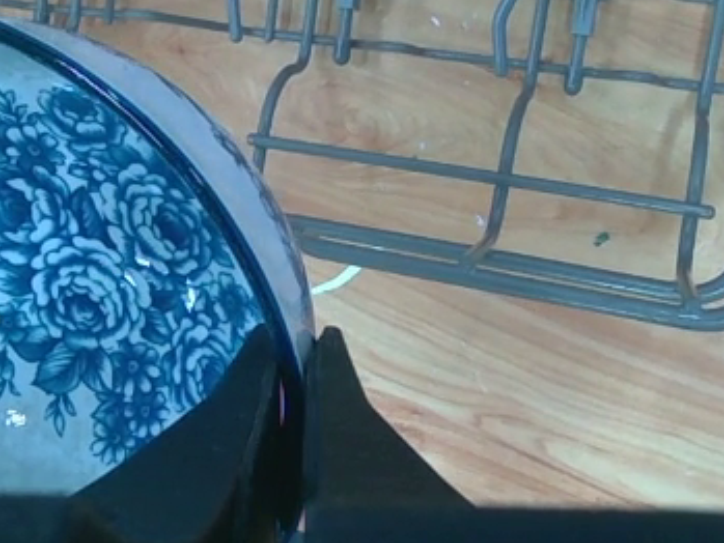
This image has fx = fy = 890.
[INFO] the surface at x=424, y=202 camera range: 33.5 cm.
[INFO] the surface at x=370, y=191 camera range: 34.0 cm.
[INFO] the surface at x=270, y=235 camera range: 13.2 cm.
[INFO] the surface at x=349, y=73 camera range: 33.5 cm.
